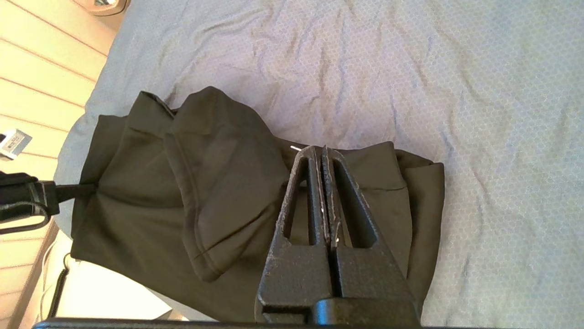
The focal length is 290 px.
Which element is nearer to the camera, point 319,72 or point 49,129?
point 319,72

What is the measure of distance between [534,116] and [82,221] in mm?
697

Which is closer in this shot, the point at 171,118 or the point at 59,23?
the point at 171,118

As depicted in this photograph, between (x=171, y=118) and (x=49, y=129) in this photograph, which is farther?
(x=49, y=129)

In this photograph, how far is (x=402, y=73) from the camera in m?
0.434

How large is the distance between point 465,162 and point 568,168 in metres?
0.106

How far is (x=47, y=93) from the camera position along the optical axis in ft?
3.593

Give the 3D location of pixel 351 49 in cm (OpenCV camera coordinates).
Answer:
(9.2, -18.4, 46.7)

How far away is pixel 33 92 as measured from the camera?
3.456 ft

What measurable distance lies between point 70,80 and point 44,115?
0.538 feet

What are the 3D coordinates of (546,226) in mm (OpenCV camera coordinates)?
(292, 71, 338)

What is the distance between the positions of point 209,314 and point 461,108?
0.458 metres

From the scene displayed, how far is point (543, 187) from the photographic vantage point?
13.72 inches

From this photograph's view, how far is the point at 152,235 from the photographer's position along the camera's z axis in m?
0.446

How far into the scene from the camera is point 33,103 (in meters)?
1.067

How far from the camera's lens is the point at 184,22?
1.867 feet

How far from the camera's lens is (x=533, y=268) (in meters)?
0.333

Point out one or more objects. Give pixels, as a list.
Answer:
- whole garment (218,201)
